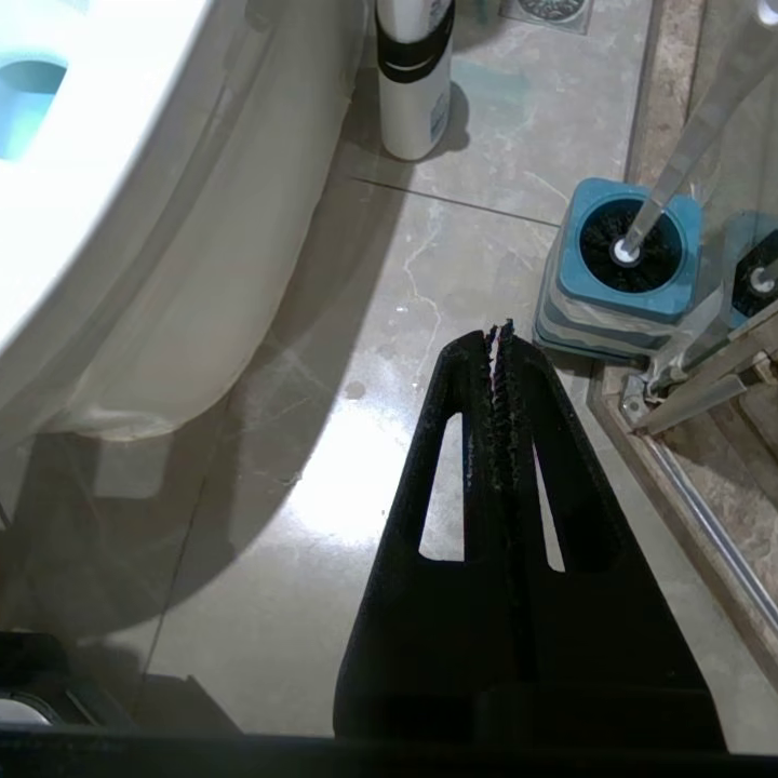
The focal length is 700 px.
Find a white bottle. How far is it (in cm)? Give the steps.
Location: (413, 76)
Edges: (377, 80), (451, 80)
Size in pixels = 451 - 377 = 74 px
Actual size: about 6.8 cm
Depth = focal length * actual size / size in pixels = 700 * 6.8 / 74 = 64.3 cm
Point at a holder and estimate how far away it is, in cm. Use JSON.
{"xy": [624, 271], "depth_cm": 52.9}
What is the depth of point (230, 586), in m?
0.627
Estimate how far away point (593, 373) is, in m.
0.669
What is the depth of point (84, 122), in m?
0.290
